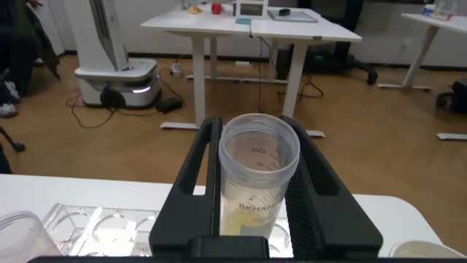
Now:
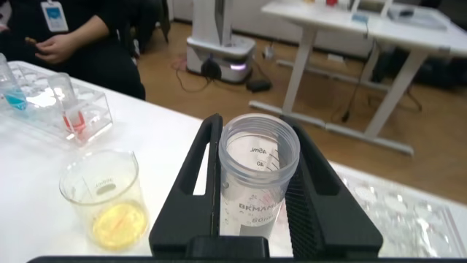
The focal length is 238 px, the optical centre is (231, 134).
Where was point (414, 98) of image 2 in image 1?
[315, 86]
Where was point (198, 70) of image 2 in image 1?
[98, 102]
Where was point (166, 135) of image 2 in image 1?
out of view
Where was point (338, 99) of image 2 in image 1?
[251, 101]
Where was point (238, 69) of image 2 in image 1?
[143, 92]
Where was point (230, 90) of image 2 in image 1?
[138, 116]
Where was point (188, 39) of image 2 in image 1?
[77, 71]
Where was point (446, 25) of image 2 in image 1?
[317, 19]
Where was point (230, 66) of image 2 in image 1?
[133, 91]
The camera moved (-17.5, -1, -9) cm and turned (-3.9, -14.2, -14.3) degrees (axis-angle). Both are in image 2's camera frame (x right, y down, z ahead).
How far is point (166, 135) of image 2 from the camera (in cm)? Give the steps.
In image 1: out of view, so can't triangulate
Estimated depth ≈ 47.3 cm
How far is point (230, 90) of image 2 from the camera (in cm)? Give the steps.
In image 1: (138, 116)
Lens distortion: small
Corrected for the turn = (138, 116) rotated by (3.9, 14.2, 14.3) degrees = (209, 87)
Parallax in x = 209 − 230 = -21 px
Pixels from centre = 209 − 231 = -22 px
Depth = (focal length × move right − pixels from centre × move ahead) ÷ parallax = (238 × (-17.5) − (-22) × (-9)) ÷ (-21) = (-4165 − 198) ÷ (-21) = -4363 ÷ (-21) = 207.8 cm
